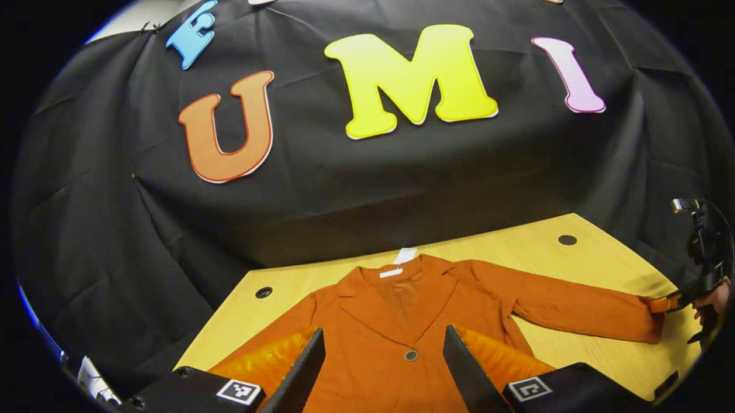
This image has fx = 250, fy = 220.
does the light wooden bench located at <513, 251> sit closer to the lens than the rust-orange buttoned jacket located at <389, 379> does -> No
